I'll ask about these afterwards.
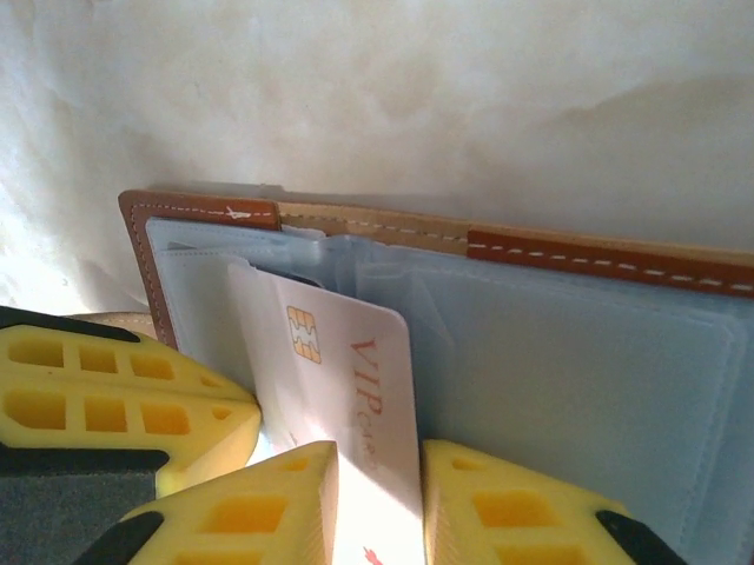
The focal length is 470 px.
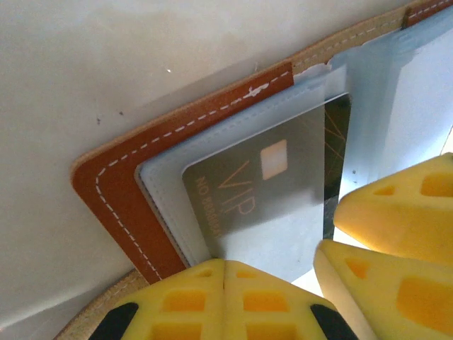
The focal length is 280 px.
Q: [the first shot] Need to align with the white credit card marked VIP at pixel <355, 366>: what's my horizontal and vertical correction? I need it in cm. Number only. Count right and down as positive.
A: (-0.5, -2.2)
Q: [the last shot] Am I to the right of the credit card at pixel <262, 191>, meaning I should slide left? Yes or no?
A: No.
